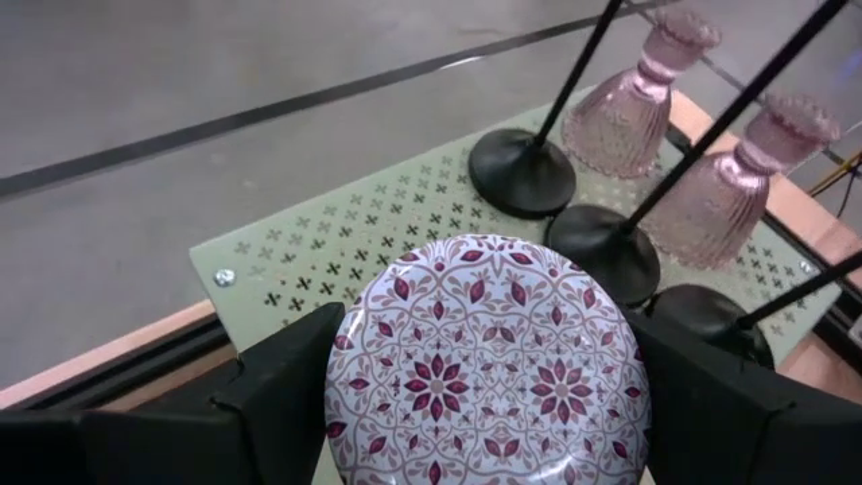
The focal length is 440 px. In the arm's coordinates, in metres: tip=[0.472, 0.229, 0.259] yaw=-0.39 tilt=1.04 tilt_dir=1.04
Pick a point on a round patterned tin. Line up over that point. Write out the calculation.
Round patterned tin: at (488, 363)
Going straight down, the gripper lands at: (475, 322)
Error right in the picture ≈ -0.005 m, ignoring height (the point only appears right of the landing spot because of the viewpoint)
Error up in the picture ≈ -0.020 m
Picture right, in the arm's axes = (cos(yaw), sin(yaw)) = (cos(-0.39), sin(-0.39)) = (0.925, -0.380)
Picture up, in the arm's axes = (-sin(yaw), cos(yaw)) = (0.380, 0.925)
Move = error right × picture right + error up × picture up = -0.005 × (0.925, -0.380) + (-0.020) × (0.380, 0.925) = (-0.012, -0.017) m
Goal = tip + move = (0.472, 0.229) + (-0.012, -0.017) = (0.460, 0.212) m
Length of the move = √((-0.012)² + (-0.017)²) = 0.021 m
Lined up to begin with (within 0.02 m)? 0.021 ≥ 0.02, so no
